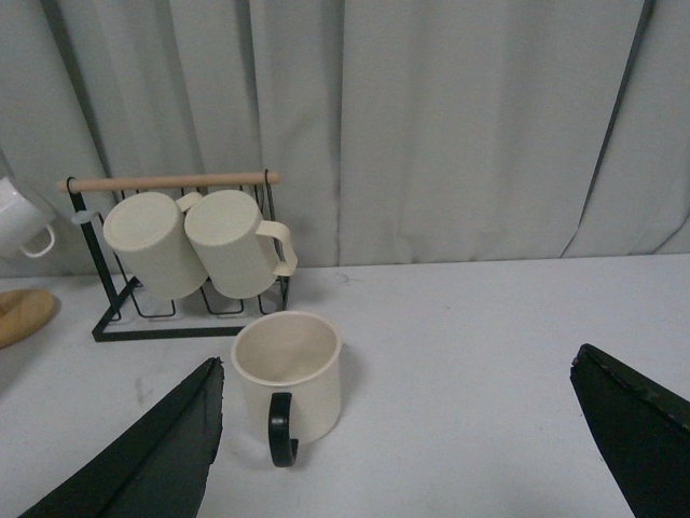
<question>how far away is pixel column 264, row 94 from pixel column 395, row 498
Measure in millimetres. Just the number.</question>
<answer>422</answer>
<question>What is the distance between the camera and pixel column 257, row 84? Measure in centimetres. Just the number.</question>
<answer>47.4</answer>
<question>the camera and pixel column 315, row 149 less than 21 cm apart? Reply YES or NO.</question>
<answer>NO.</answer>
